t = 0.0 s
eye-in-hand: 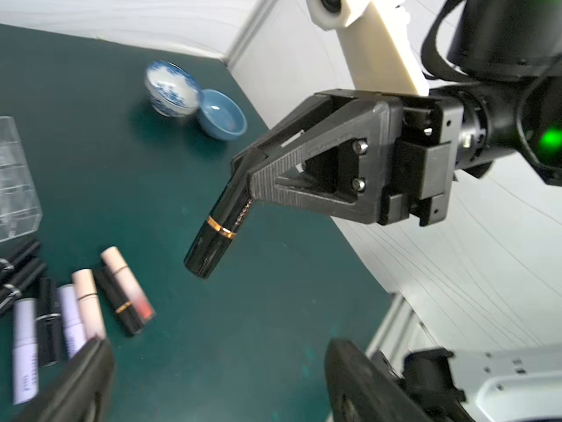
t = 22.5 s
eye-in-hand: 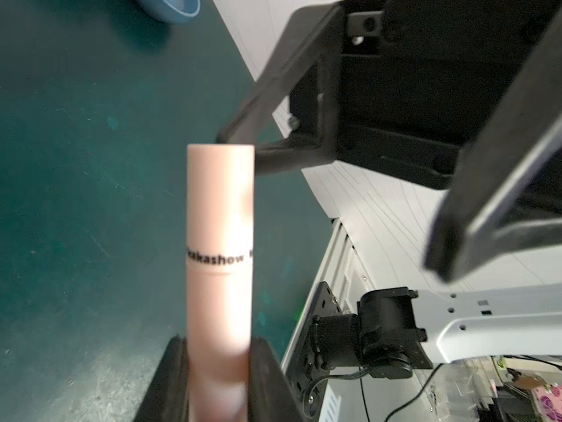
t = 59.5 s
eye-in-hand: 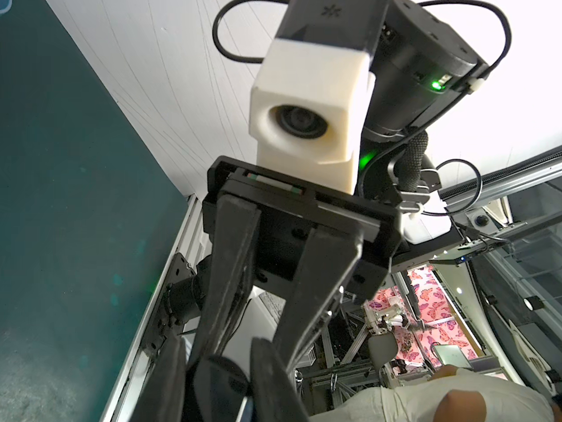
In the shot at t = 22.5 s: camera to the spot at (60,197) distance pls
21.6 centimetres

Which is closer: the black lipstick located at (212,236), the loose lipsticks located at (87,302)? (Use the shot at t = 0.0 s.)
The black lipstick

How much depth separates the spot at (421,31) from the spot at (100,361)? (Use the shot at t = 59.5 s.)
18.3 centimetres

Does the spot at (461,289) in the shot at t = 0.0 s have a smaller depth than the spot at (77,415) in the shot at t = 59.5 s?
Nope

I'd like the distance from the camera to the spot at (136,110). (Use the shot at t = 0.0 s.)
48.2 centimetres

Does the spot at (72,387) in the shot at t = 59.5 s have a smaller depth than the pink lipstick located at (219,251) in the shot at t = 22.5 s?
Nope

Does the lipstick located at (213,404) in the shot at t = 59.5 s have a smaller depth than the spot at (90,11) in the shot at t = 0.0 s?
Yep

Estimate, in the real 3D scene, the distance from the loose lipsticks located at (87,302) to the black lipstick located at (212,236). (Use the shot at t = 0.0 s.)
22.4 centimetres

